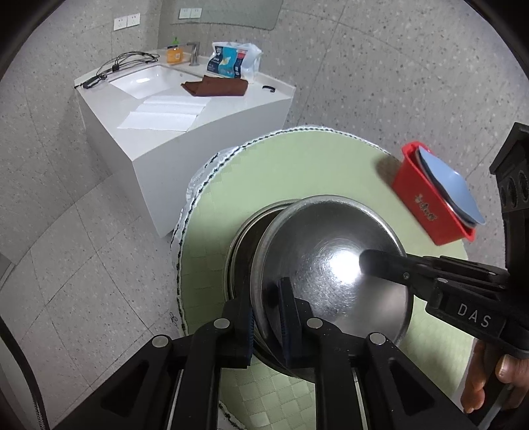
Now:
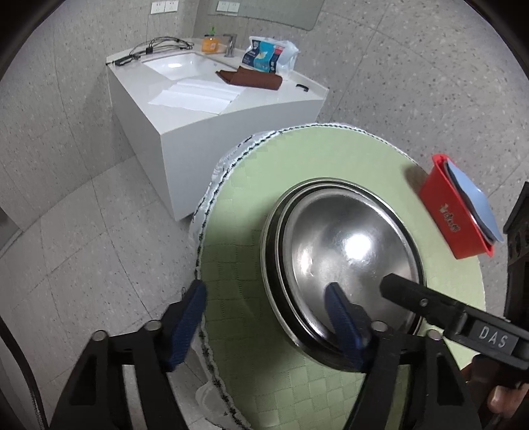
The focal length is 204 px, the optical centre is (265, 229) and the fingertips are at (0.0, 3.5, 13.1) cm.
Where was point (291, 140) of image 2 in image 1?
[256, 154]
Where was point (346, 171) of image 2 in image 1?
[316, 175]
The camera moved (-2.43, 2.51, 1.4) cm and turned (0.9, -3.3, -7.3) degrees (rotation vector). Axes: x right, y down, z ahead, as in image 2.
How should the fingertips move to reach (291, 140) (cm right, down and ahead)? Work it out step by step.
Match in image 1: (256, 154)
Lens distortion: too large to triangulate
Depth ≈ 29.9 cm
Right of the camera ≈ 4.2 cm
Down from the camera ≈ -14.0 cm
From the fingertips = (right, down, depth) - fingertips = (4.2, -14.0, 29.9) - (0.0, 3.5, 13.1) = (4.2, -17.5, 16.8) cm
If I closed now, would that point be between the fingertips? no
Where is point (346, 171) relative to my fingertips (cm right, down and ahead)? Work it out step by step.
Match in image 1: (316, 175)
Lens distortion: too large to triangulate
Depth ≈ 29.7 cm
Right of the camera ≈ 13.0 cm
Down from the camera ≈ -9.1 cm
From the fingertips = (right, down, depth) - fingertips = (13.0, -9.1, 29.7) - (0.0, 3.5, 13.1) = (13.0, -12.6, 16.6) cm
If I closed now, would that point be between the fingertips? no
